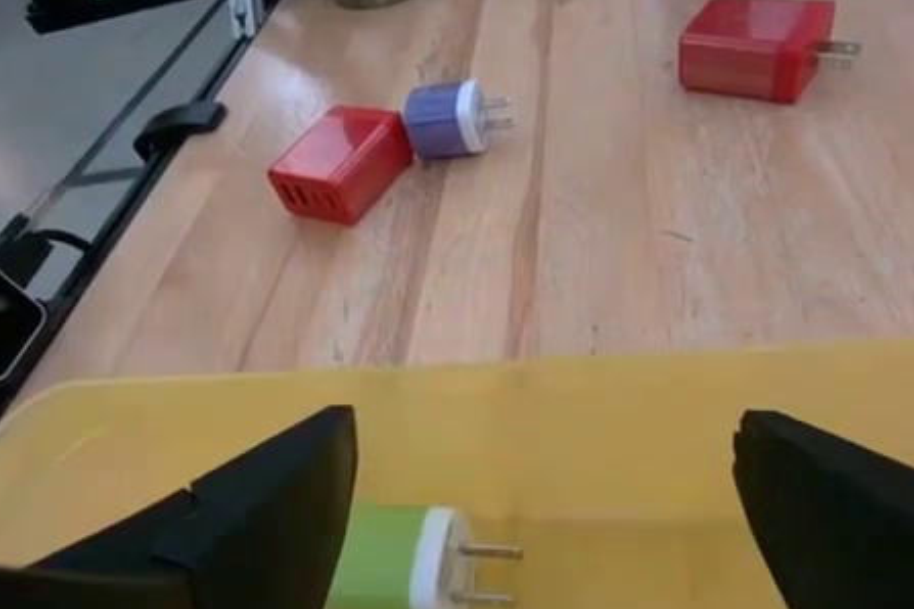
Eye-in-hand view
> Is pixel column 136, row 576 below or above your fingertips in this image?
Pixel column 136, row 576 appears below the fingertips in the image.
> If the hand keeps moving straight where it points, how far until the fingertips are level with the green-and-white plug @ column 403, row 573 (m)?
Something like 0.033 m.
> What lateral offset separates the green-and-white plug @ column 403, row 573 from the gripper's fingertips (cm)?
That's 2.9 cm left.
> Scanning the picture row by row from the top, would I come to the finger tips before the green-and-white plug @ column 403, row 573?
Yes.
